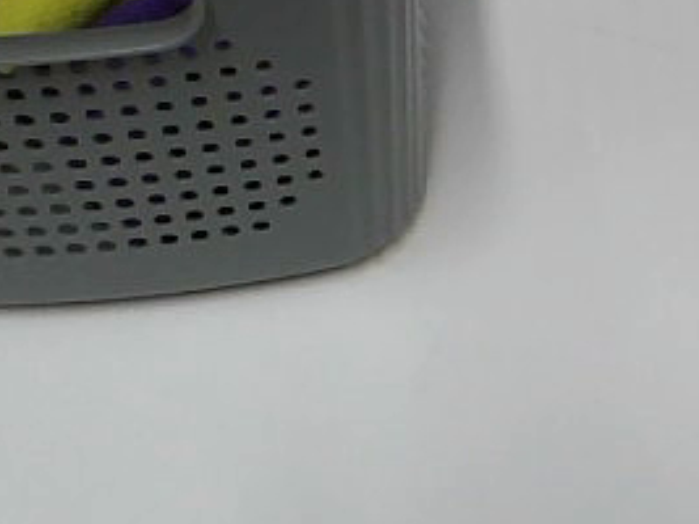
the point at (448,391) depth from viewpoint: 16.2 in
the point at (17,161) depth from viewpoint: 15.1 in
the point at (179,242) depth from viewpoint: 16.4 in
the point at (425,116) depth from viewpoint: 18.9 in
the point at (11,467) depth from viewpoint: 16.1 in
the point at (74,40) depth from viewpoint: 13.7 in
